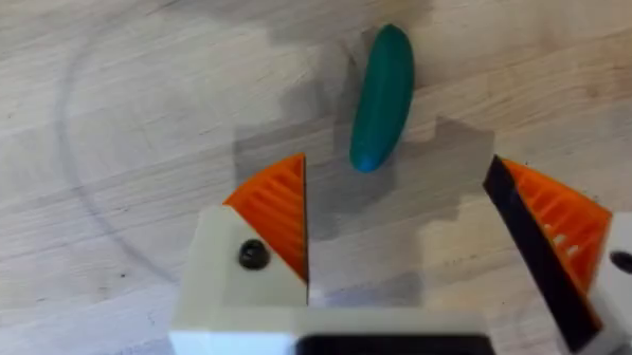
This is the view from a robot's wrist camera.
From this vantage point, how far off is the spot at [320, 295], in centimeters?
30.1 centimeters

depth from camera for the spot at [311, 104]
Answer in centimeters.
26.9 centimeters

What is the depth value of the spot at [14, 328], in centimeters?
28.8 centimeters

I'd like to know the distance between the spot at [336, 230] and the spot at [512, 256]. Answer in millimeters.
141 millimeters

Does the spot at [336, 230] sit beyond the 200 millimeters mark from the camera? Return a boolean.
True

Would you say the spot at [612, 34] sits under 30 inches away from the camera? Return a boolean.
True

